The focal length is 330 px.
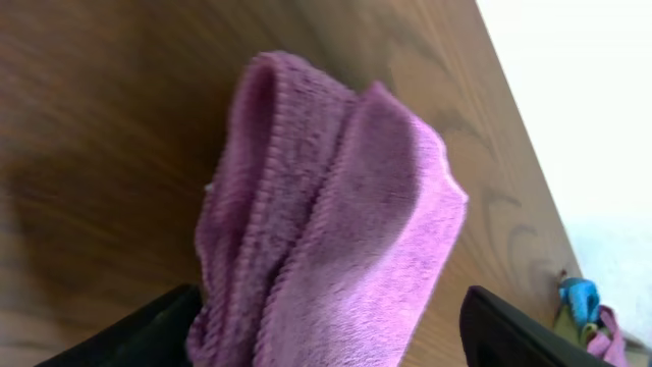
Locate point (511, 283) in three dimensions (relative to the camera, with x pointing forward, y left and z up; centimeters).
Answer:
(38.8, -21.7, -11.7)

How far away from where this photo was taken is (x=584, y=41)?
258 mm

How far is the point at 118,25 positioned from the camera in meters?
0.101

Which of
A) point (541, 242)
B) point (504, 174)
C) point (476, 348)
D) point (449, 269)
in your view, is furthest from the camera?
point (541, 242)

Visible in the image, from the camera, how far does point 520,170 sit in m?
0.357

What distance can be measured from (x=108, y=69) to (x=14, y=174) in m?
0.039

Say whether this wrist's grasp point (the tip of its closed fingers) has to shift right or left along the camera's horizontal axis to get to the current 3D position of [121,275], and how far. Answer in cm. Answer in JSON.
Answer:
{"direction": "left", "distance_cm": 6.9}

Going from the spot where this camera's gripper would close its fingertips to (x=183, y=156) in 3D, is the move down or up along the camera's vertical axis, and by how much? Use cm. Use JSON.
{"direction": "up", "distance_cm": 4.4}

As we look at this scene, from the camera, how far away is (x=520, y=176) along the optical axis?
1.179ft

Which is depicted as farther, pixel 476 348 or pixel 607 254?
pixel 607 254

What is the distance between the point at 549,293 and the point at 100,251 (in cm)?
61.3

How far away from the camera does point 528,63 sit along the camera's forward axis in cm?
29.1

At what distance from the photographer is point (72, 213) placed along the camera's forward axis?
99 mm

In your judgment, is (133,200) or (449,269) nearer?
(133,200)

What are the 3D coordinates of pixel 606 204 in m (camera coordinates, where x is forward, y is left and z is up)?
(0.463, -0.394, -0.028)

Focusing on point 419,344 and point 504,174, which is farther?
point 504,174

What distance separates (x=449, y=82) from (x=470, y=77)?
3.1cm

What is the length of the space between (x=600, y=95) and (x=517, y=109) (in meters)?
0.067

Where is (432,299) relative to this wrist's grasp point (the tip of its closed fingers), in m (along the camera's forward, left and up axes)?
(0.166, -0.083, -0.057)

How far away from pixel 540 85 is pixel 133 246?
34.9cm

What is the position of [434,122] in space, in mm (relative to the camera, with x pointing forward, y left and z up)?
(228, -73, 42)

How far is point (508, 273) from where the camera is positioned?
375mm

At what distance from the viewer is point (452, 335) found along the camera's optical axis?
0.297m

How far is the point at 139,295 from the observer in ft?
0.377

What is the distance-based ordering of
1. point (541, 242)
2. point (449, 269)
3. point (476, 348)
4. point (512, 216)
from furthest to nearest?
point (541, 242) > point (512, 216) > point (449, 269) > point (476, 348)

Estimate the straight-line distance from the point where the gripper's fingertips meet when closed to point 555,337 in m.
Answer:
0.055

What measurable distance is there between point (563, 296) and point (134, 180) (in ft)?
2.229
